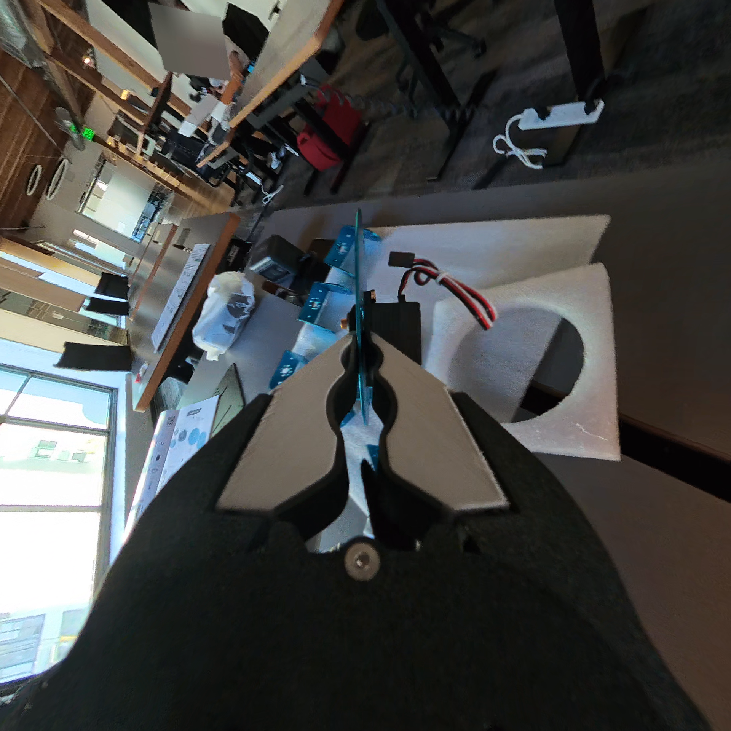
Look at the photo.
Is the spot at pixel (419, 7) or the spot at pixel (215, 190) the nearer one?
spot at pixel (419, 7)
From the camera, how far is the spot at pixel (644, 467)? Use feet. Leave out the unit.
0.5
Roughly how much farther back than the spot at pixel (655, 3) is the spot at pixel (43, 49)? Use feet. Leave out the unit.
12.2
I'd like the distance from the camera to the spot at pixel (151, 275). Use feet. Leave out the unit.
6.6
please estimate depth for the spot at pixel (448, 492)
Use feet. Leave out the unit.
0.2
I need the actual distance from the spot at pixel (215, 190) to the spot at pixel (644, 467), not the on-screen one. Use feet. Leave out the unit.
20.3
